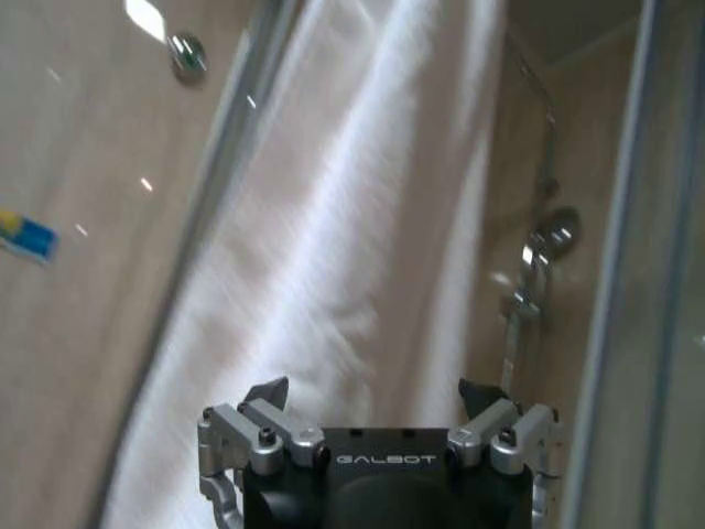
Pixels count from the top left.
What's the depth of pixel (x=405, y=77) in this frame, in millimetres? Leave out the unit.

266

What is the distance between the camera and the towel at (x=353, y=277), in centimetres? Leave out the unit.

24

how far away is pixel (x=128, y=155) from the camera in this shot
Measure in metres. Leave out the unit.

0.82

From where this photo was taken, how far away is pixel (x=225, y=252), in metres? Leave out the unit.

0.25

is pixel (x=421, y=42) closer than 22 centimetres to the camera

no

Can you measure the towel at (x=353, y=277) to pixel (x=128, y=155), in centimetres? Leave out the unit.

81

